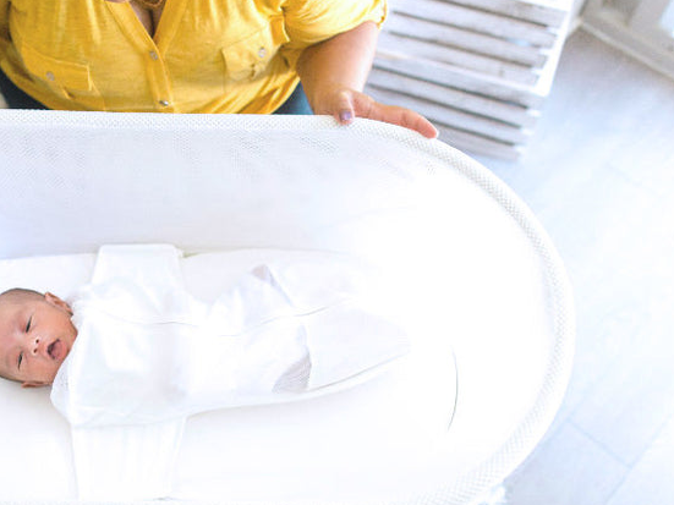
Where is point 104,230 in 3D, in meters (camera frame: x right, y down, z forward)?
(-0.31, -0.03, 1.06)

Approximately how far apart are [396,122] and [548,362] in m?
0.32

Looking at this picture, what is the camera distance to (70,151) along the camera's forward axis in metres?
0.93

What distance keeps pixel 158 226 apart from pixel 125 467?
319 millimetres

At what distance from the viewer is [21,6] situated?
2.70 feet

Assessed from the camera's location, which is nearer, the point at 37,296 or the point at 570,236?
the point at 37,296

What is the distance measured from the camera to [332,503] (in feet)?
2.22

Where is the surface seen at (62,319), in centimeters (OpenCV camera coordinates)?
(-34, 8, 97)

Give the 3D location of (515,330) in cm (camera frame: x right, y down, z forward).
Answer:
(19, 8, 88)

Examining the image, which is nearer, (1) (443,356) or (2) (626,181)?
(1) (443,356)

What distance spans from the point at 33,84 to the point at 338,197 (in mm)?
406

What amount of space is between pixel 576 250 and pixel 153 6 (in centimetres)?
88

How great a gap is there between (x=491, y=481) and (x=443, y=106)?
883 millimetres

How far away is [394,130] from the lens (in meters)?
0.91

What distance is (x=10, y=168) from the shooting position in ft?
3.09

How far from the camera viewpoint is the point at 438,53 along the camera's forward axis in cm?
138

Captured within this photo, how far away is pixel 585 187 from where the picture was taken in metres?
1.51

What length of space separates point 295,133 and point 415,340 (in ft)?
0.95

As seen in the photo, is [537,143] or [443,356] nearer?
[443,356]

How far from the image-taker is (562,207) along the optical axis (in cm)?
148

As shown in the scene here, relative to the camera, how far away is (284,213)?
1.05 m
